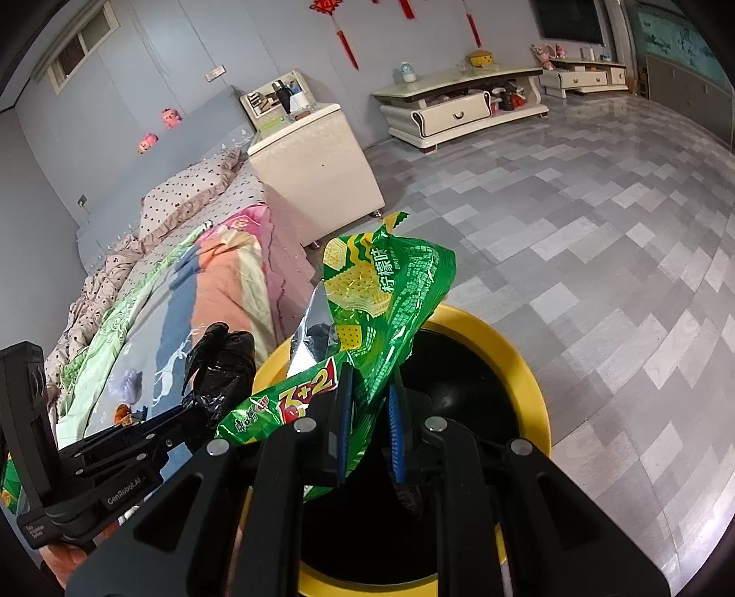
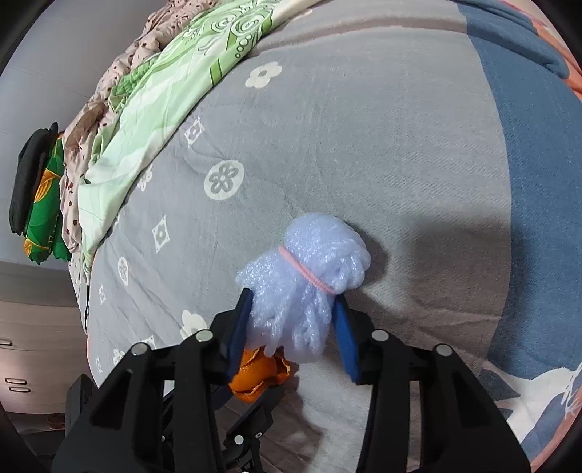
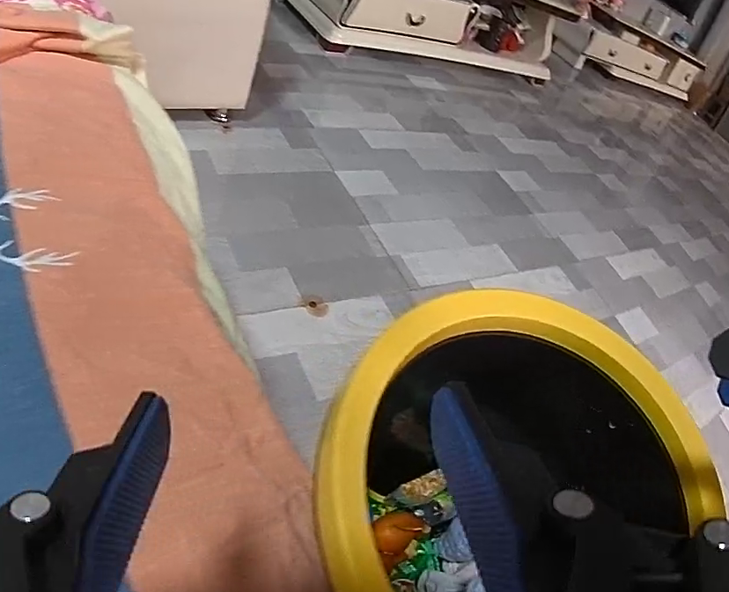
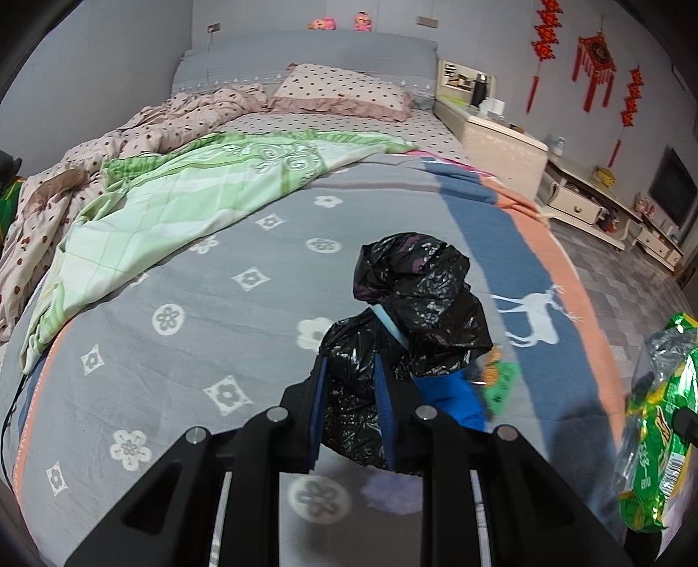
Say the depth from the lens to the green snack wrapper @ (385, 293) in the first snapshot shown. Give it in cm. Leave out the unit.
11
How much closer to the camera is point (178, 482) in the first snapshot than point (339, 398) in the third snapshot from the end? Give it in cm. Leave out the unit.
7
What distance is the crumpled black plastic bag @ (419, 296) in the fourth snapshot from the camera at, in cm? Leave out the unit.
12
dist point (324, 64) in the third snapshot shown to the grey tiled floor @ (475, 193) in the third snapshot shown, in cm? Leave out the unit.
75
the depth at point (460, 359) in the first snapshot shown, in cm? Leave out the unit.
24
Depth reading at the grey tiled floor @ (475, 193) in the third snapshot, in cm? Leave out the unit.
153
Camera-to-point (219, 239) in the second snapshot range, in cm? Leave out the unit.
18
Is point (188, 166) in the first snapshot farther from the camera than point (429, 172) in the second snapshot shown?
yes
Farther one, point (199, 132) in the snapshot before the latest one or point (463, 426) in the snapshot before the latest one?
point (199, 132) in the snapshot before the latest one
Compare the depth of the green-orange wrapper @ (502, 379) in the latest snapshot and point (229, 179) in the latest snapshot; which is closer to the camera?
green-orange wrapper @ (502, 379) in the latest snapshot
